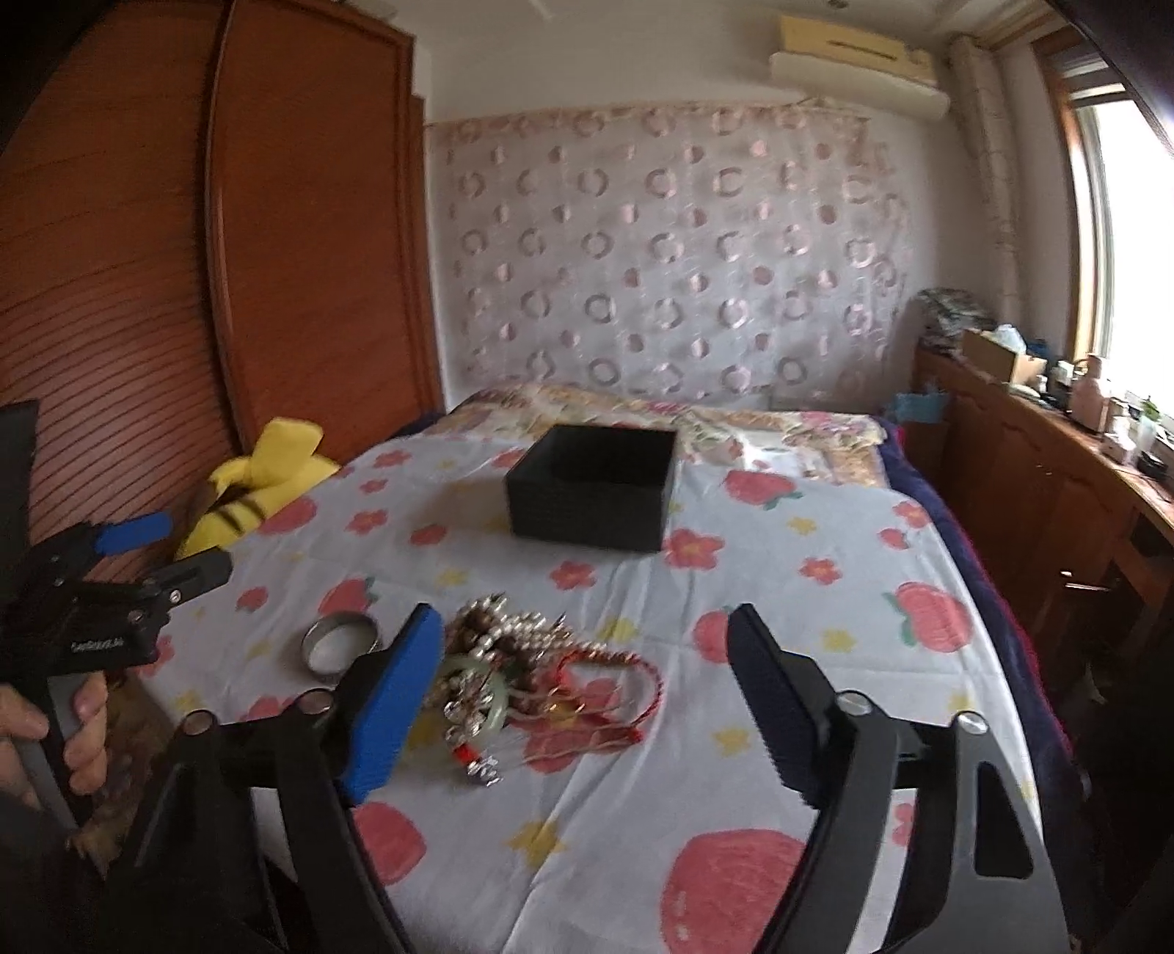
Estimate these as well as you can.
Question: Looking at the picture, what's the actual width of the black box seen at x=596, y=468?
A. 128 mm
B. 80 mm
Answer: A.

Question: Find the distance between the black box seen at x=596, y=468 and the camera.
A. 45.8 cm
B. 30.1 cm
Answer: A.

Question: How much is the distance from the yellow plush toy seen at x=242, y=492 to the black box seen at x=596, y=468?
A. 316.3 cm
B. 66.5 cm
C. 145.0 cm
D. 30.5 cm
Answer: B.

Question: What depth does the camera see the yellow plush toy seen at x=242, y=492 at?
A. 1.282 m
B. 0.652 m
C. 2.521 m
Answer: B.

